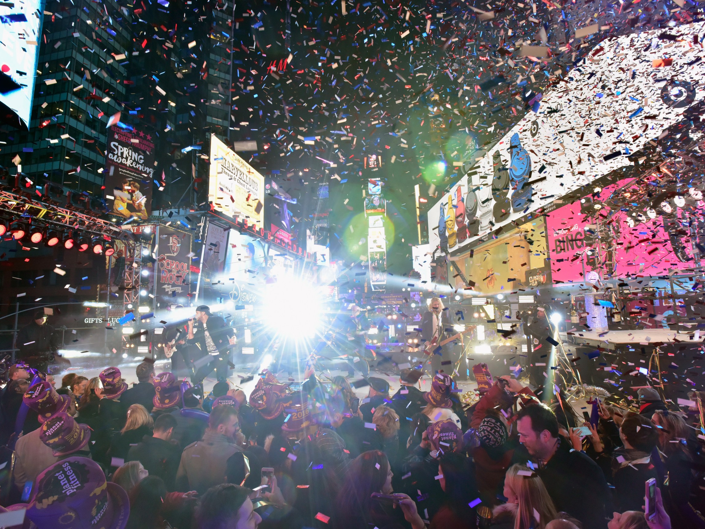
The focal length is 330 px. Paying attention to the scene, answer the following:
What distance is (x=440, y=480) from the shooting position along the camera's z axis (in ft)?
9.01

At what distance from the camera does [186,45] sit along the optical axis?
2798 centimetres

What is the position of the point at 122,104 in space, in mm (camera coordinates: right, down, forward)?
(-22291, -15438, 31685)

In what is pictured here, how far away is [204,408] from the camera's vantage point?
4.39 metres

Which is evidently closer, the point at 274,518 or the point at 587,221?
the point at 274,518

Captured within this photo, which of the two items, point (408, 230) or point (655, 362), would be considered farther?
point (408, 230)

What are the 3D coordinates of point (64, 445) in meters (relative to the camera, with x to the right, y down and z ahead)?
(-2.46, 1.55, 2.80)

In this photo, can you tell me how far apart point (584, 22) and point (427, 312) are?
9.96 meters

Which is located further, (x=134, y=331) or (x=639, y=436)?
(x=134, y=331)

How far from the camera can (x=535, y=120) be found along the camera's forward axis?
550 inches

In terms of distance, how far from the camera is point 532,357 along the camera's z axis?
7880 millimetres

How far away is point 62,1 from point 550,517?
45616mm

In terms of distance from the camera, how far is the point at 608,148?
422 inches

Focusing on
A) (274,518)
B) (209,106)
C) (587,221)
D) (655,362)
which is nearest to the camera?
(274,518)

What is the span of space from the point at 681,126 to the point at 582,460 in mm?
10595

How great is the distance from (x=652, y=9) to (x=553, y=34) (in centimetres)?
254

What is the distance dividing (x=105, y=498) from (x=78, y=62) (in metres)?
44.7

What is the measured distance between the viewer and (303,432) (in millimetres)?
3290

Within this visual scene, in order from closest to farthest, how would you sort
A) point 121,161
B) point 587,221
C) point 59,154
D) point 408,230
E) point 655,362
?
1. point 655,362
2. point 587,221
3. point 121,161
4. point 59,154
5. point 408,230

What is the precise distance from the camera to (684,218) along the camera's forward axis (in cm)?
890

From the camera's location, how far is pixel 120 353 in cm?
1302

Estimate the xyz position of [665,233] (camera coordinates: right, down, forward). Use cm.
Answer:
(919, -89, 957)

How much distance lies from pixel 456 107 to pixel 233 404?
70.4 feet
